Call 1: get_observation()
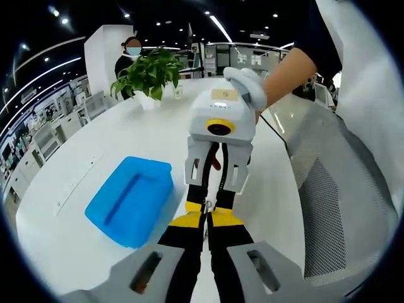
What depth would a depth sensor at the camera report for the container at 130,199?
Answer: 23.3 cm.
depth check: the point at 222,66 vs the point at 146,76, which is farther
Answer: The point at 222,66.
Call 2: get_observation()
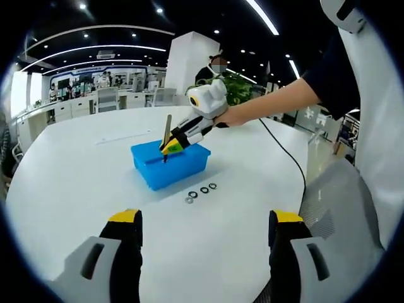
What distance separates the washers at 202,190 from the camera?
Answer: 27.3 cm.
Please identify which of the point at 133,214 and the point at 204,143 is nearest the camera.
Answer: The point at 133,214.
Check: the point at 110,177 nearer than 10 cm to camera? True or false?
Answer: False.
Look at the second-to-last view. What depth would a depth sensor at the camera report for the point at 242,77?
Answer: 11.4 cm.
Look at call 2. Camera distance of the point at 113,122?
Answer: 56.8 cm.
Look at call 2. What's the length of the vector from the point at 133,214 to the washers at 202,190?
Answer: 19.6 cm.
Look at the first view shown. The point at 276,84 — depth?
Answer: 19.0 cm.
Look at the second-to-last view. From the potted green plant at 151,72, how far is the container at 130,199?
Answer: 50.1 cm.
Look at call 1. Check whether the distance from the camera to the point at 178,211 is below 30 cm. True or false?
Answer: True.
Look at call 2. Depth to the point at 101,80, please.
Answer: 335.6 cm.
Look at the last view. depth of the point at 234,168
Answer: 37.5 cm.
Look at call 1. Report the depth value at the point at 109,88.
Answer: 210.3 cm.
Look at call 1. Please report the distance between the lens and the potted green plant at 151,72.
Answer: 46.8 cm.
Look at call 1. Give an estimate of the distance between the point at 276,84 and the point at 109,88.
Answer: 318.2 cm.
